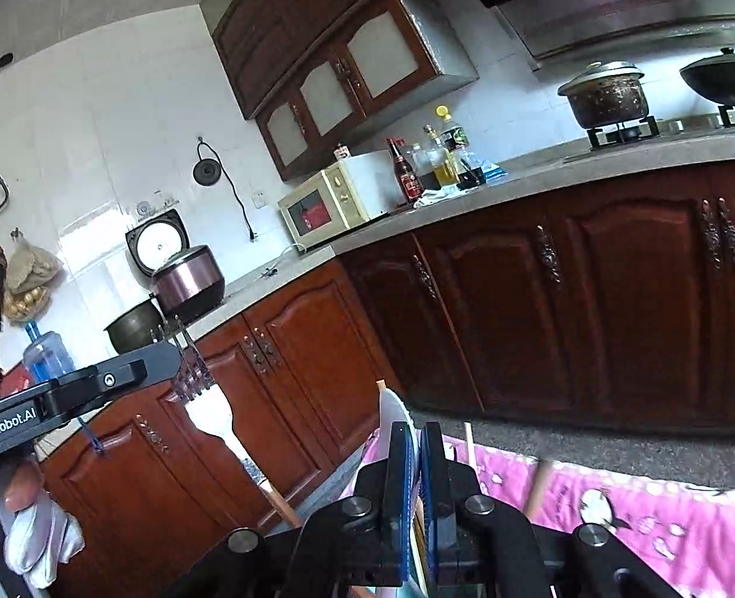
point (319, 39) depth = 1.20 meters
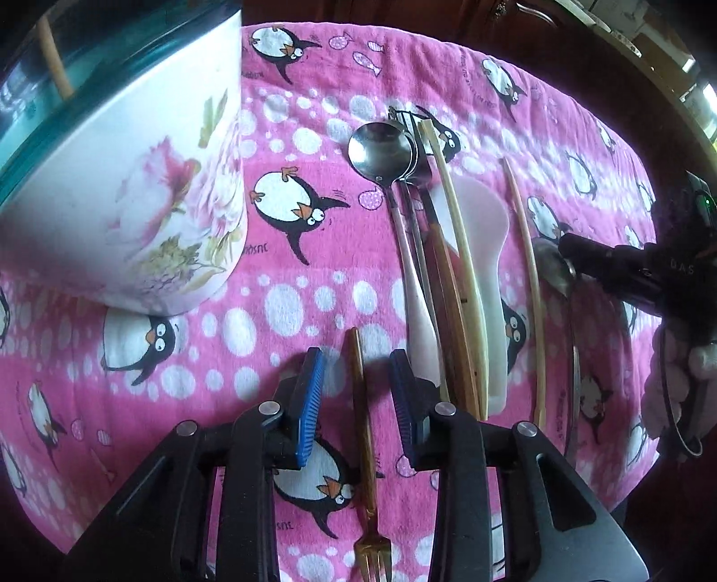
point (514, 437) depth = 0.06 meters
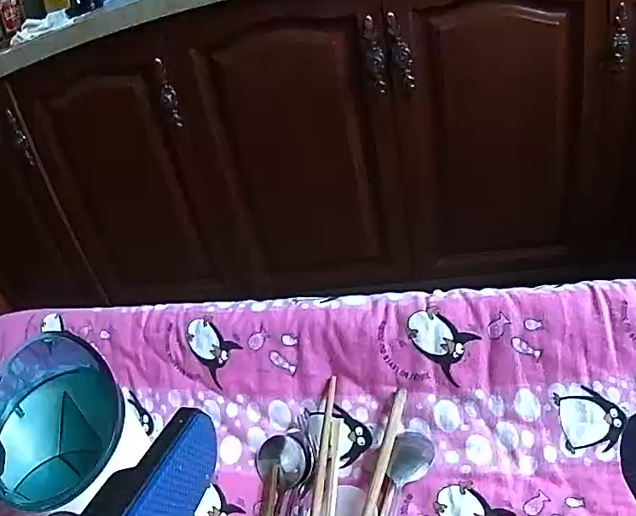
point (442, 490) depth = 0.33 meters
